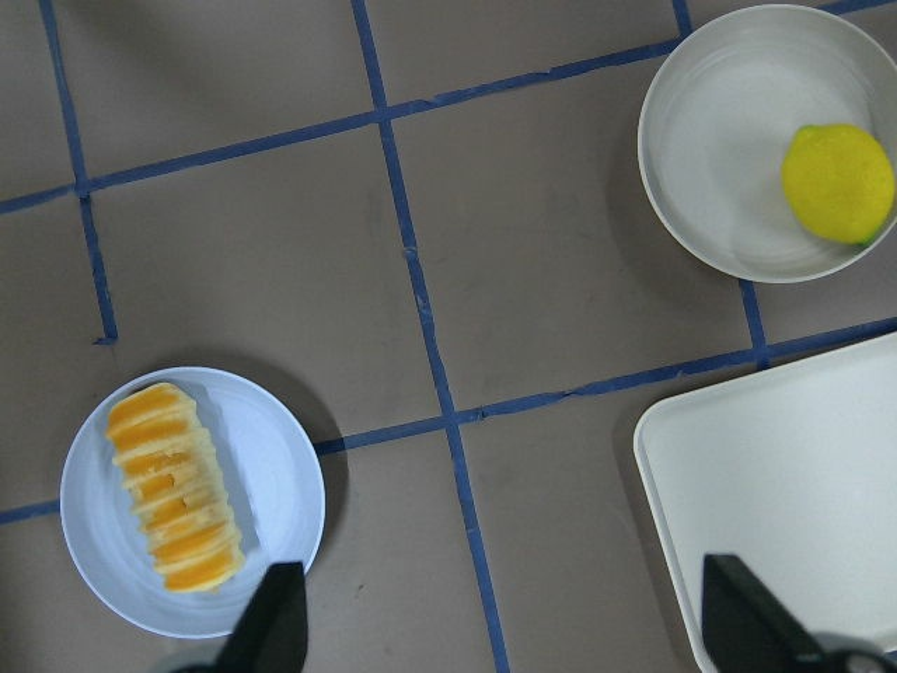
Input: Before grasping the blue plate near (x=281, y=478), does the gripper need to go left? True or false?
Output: True.
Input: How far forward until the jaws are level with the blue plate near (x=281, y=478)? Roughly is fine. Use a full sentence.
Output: The gripper's remaining advance to be level with the blue plate near (x=281, y=478) is 33 centimetres.
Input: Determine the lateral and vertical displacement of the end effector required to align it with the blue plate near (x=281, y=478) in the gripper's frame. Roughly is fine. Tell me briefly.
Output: Go 14 centimetres to the left and 9 centimetres down.
